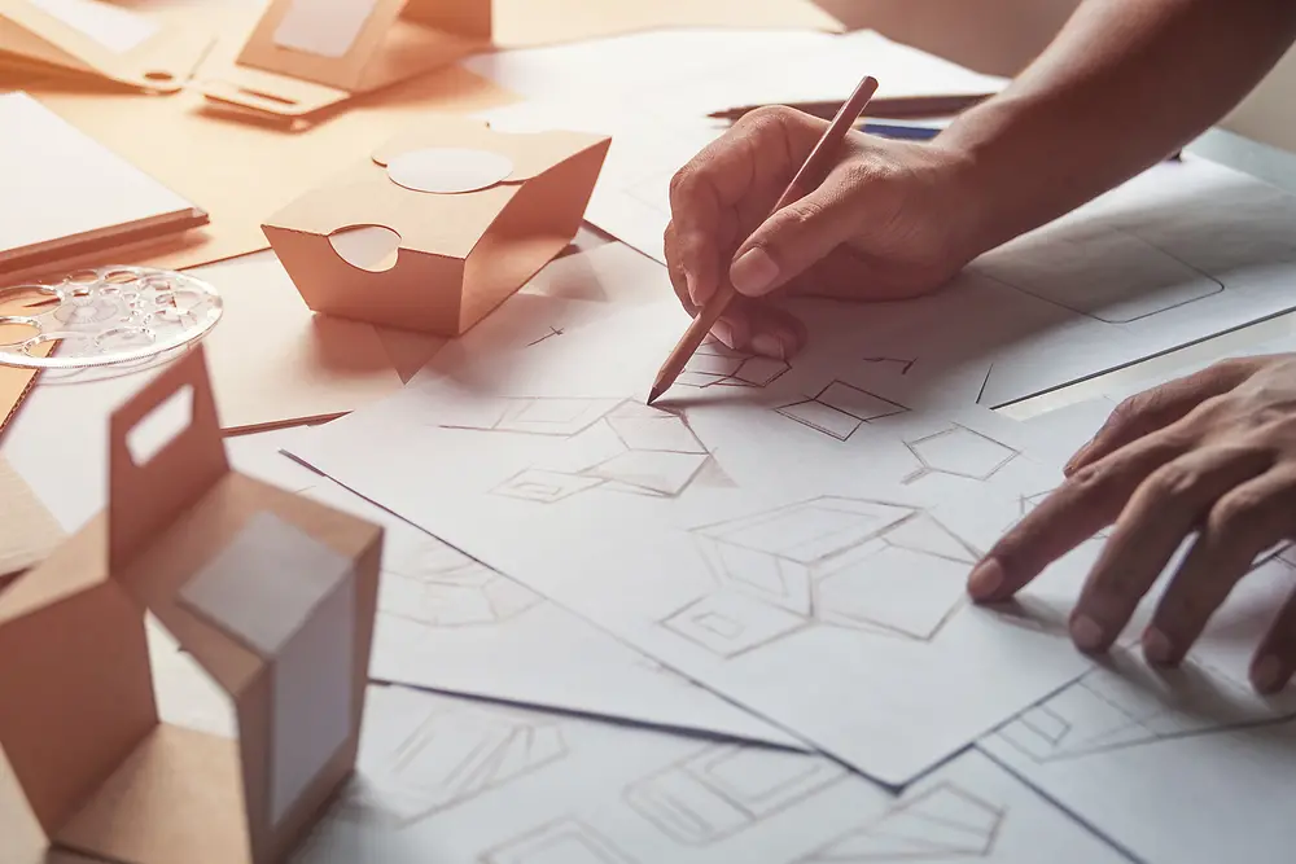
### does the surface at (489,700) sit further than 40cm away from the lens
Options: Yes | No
Yes

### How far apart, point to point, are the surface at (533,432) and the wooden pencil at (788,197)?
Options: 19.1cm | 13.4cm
13.4cm

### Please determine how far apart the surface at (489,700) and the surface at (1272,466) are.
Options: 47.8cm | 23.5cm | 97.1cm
23.5cm

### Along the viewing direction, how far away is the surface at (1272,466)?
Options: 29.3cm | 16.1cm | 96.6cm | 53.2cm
53.2cm

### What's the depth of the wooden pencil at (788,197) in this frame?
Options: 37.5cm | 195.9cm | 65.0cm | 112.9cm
65.0cm

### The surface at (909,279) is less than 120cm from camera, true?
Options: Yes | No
Yes

